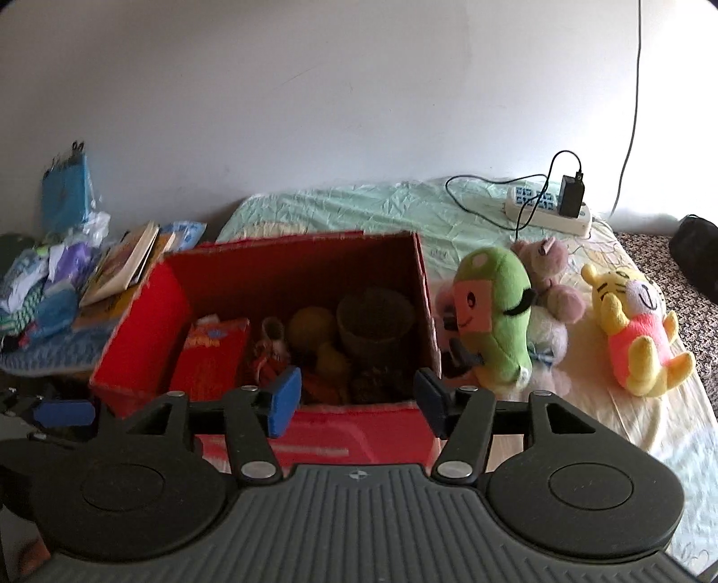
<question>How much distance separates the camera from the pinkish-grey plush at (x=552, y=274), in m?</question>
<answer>0.290</answer>
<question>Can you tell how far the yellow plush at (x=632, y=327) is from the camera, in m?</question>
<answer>0.272</answer>
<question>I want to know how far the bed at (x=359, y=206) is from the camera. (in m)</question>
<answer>0.625</answer>
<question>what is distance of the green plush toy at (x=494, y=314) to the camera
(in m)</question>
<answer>0.261</answer>
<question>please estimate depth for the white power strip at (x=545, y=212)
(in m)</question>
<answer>0.506</answer>
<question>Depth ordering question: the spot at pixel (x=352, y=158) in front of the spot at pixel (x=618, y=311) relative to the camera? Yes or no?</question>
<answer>No.</answer>
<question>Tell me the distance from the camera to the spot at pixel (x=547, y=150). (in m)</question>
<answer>0.606</answer>
